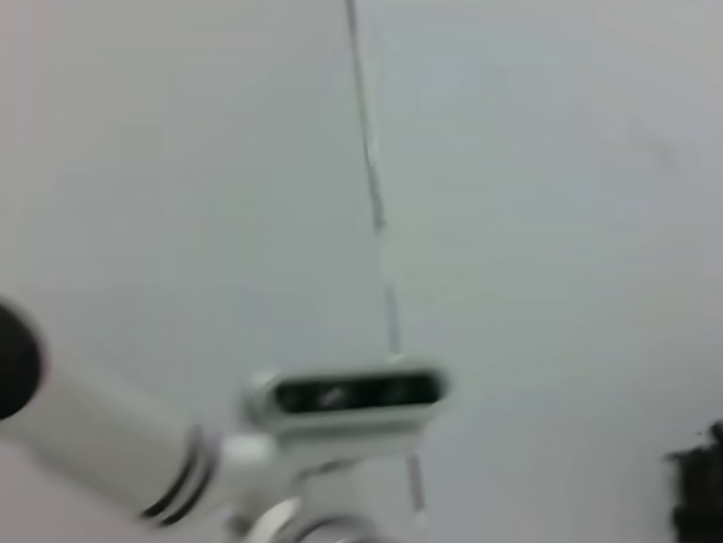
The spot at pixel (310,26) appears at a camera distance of 772 millimeters.
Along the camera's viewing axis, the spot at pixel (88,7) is 754 millimeters out.
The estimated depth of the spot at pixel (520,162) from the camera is 779 millimeters.
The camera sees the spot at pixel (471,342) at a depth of 760 millimeters.
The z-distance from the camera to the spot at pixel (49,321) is 727 millimeters.
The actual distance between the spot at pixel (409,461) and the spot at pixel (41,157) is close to 345 millimeters.
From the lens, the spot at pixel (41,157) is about 740 millimeters away.
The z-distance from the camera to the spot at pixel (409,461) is 749 millimeters.
